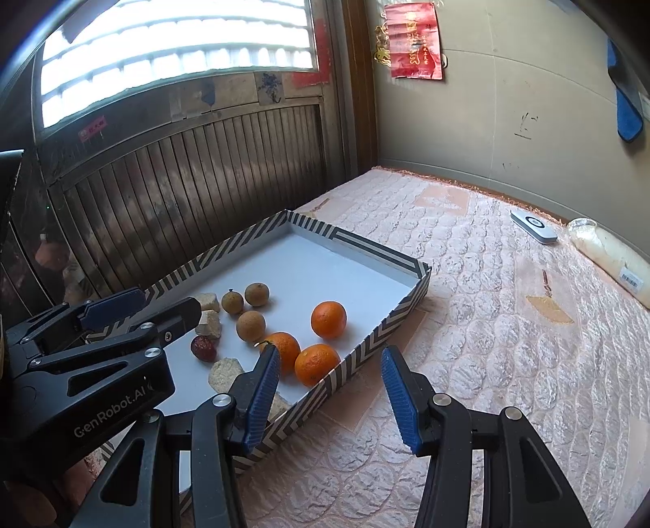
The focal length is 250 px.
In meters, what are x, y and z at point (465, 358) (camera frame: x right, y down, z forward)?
(0.118, 0.059, 0.182)

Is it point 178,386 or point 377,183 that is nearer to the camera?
point 178,386

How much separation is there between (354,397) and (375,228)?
254mm

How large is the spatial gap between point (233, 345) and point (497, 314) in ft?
0.862

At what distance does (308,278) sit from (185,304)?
16.4cm

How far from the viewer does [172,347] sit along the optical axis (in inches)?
8.53

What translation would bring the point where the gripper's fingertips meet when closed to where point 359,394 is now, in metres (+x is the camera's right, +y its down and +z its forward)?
(0.023, 0.043, 0.044)

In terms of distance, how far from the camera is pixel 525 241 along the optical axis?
1.009 feet

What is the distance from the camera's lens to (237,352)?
0.210 m

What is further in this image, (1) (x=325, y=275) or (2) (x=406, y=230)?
(2) (x=406, y=230)

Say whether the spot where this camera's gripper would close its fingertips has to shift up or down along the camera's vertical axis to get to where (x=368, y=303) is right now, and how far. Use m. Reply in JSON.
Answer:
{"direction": "up", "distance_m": 0.022}

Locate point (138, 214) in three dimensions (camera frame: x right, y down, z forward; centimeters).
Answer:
(-29.5, -11.6, 29.8)

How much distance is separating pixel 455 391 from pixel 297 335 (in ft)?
0.471

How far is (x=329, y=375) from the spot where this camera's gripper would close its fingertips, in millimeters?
27

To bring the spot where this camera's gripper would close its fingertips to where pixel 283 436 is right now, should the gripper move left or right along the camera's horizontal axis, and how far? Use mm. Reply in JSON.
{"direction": "left", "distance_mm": 30}

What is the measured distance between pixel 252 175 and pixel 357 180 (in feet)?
0.769

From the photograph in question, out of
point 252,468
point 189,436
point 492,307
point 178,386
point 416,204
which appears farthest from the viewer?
point 416,204

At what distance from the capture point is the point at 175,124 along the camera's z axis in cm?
27.8

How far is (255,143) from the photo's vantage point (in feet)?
1.426

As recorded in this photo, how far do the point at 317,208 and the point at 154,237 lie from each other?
0.288 meters

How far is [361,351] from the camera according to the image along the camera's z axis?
0.562 ft

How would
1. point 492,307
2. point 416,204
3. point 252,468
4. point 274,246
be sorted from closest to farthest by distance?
point 252,468 → point 492,307 → point 274,246 → point 416,204

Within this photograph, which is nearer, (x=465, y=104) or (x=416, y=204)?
(x=416, y=204)

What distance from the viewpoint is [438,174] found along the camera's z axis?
0.664 meters

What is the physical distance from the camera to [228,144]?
387mm

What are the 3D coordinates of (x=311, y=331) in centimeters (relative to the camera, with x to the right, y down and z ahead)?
(-1.4, 3.9, 22.2)

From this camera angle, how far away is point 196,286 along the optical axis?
0.933ft
